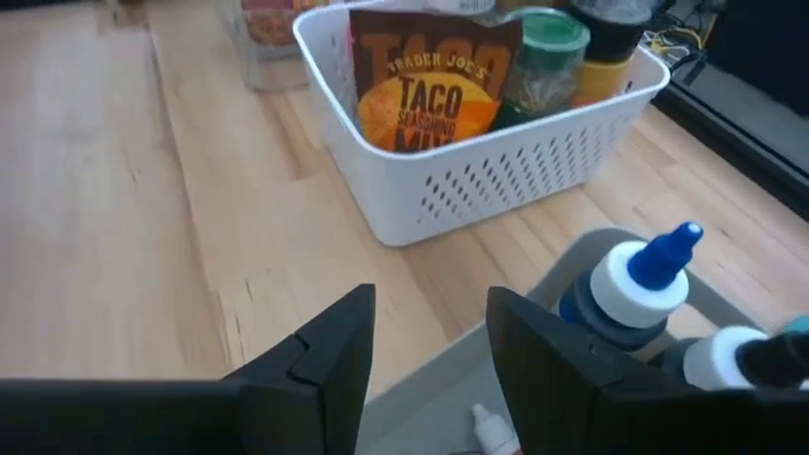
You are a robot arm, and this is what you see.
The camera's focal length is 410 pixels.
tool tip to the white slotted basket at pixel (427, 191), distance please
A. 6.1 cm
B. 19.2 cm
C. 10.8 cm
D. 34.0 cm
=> C.
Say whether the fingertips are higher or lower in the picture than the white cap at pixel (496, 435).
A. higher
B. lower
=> A.
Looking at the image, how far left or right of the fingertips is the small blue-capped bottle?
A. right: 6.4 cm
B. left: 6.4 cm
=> A.
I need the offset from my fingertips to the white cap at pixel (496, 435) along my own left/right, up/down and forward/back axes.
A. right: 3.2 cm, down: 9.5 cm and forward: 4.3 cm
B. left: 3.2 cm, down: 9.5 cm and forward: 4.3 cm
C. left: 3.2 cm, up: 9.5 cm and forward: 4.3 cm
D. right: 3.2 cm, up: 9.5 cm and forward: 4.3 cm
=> A.
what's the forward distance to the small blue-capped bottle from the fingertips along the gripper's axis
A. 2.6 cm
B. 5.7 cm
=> A.
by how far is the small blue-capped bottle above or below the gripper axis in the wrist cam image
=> Down: 1.6 cm.
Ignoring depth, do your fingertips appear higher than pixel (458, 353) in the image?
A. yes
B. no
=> A.
